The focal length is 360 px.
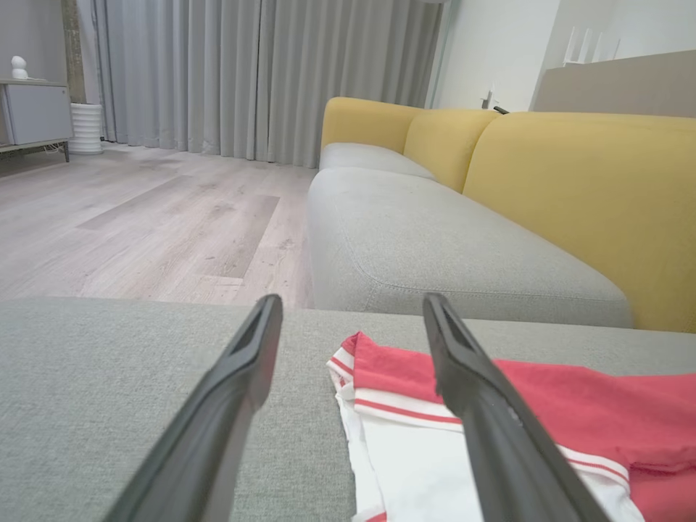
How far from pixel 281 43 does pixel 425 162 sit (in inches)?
78.72

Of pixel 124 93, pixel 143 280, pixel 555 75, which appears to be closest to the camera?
pixel 143 280

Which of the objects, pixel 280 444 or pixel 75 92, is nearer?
pixel 280 444

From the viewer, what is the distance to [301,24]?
3.135m

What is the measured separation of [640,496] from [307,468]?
18.4cm

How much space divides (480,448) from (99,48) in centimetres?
418.0

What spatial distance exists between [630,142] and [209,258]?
1291mm

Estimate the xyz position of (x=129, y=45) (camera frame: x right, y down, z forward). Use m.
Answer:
(-1.910, -1.888, 3.087)

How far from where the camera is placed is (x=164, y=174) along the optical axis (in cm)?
247.0

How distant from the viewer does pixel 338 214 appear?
893mm

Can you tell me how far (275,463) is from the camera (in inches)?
7.61

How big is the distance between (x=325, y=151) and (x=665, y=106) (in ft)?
6.156

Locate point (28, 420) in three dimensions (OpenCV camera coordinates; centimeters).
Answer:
(-19.3, 9.6, 20.1)

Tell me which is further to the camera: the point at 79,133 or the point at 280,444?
the point at 79,133

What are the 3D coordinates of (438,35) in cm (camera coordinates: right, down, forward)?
(82.1, -204.3, 322.9)

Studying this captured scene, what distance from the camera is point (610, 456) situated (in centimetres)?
19.5

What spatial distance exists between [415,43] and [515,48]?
1652mm

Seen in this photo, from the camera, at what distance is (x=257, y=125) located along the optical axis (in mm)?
3420

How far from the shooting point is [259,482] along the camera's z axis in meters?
0.182

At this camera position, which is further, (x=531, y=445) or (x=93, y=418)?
(x=93, y=418)

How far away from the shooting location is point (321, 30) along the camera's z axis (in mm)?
3167

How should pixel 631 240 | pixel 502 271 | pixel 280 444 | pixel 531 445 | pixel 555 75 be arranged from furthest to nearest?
1. pixel 555 75
2. pixel 631 240
3. pixel 502 271
4. pixel 280 444
5. pixel 531 445

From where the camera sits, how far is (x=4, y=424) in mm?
196
